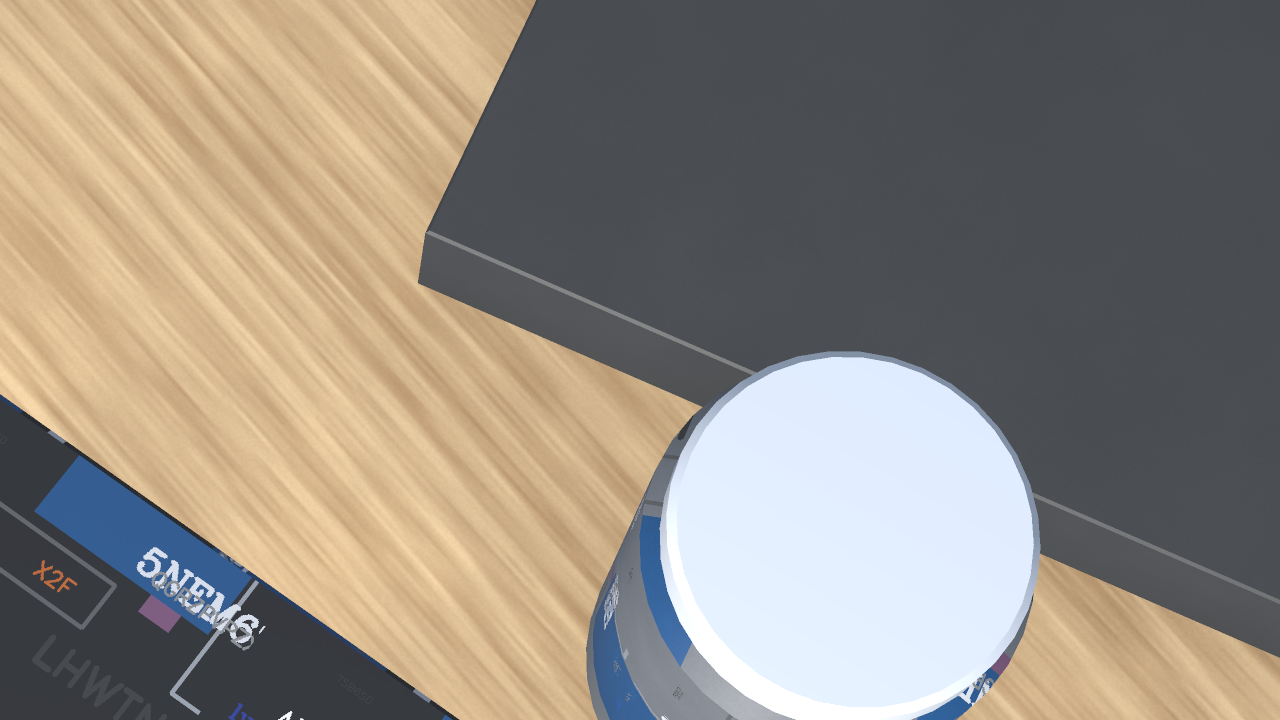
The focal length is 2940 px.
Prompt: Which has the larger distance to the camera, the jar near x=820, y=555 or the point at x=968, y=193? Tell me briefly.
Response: That would be the point at x=968, y=193.

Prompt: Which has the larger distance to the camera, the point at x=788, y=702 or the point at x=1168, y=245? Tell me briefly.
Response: That would be the point at x=1168, y=245.

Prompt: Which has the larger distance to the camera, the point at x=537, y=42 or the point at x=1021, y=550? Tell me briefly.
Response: That would be the point at x=537, y=42.

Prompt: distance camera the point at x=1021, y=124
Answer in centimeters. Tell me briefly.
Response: About 78.0 centimeters.

